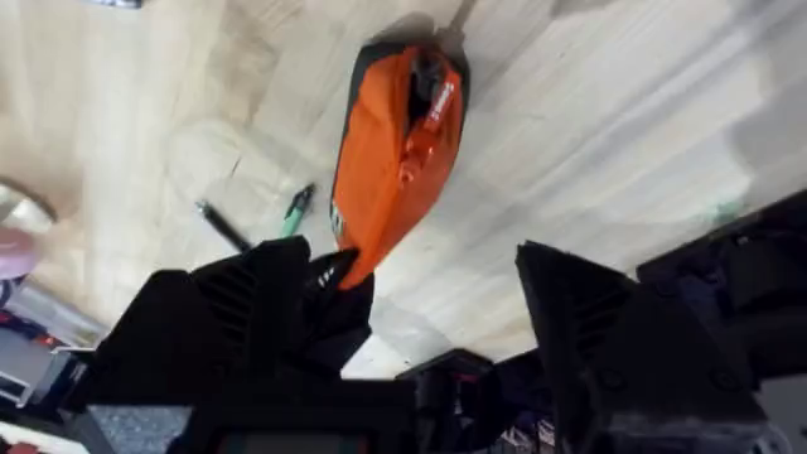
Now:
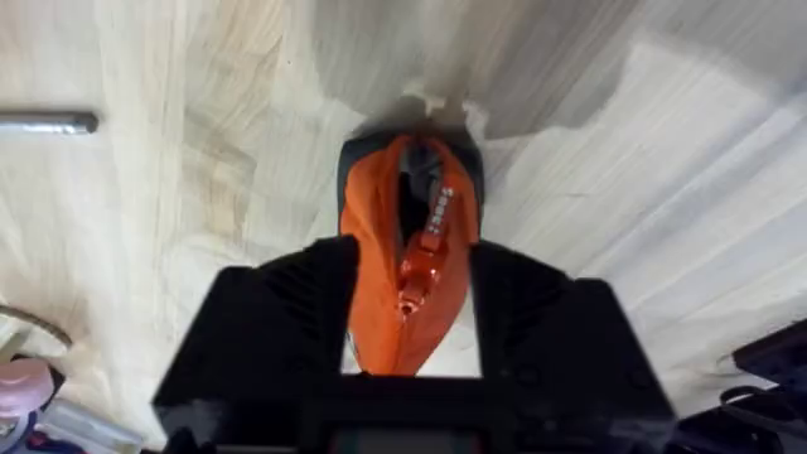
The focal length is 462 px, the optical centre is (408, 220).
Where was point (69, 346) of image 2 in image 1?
[54, 222]
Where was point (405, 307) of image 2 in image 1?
[404, 175]
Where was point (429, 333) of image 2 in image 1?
[415, 206]
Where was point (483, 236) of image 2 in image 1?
[461, 144]
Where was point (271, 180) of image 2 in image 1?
[290, 74]
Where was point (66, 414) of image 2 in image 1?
[32, 295]
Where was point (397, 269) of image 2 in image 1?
[403, 145]
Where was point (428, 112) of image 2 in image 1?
[434, 30]
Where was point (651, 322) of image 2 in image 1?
[580, 235]
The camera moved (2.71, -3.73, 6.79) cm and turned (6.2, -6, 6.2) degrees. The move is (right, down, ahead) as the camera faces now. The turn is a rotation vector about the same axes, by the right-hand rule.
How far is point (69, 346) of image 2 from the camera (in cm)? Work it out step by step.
Same point in image 1: (54, 222)
Lens distortion: small
Corrected for the turn = (54, 222) rotated by (-6.2, 6, -6.2) degrees = (127, 304)
Disparity in x = 127 − 69 = 58 px
Pixels from centre = 127 − 408 = -281 px
Depth = (focal length × move right − pixels from centre × move ahead) ÷ disparity = (462 × 2.71 − (-281) × 6.79) ÷ 58 = (1252.02 − (-1907.99)) ÷ 58 = 3160.01 ÷ 58 = 54.5 cm
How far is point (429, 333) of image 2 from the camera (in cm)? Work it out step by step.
Same point in image 1: (415, 206)
Lens distortion: small
Corrected for the turn = (415, 206) rotated by (-6.2, 6, -6.2) degrees = (465, 253)
Disparity in y = 253 − 333 = -80 px
Pixels from centre = 253 − 220 = 33 px
Depth = (focal length × move down − pixels from centre × move ahead) ÷ disparity = (462 × (-3.73) − 33 × 6.79) ÷ (-80) = (-1723.26 − 224.07) ÷ (-80) = -1947.33 ÷ (-80) = 24.3 cm
